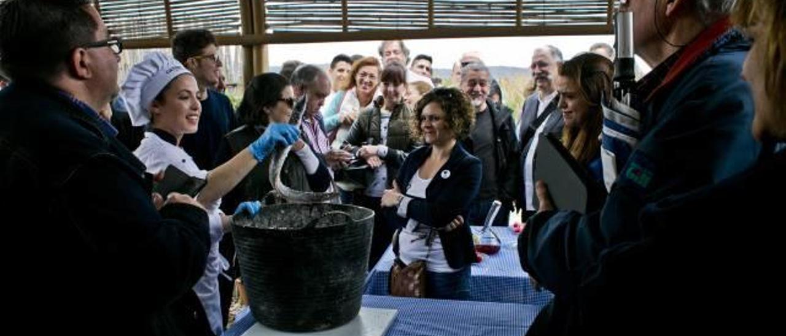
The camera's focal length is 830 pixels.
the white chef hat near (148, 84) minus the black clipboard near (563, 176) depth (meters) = 0.8
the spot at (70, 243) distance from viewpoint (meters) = 1.8
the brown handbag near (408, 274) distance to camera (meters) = 3.1
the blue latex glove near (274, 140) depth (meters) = 2.8
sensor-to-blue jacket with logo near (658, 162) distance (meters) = 1.6
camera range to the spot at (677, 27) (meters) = 1.8
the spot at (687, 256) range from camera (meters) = 1.3
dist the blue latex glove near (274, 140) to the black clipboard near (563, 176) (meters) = 1.2
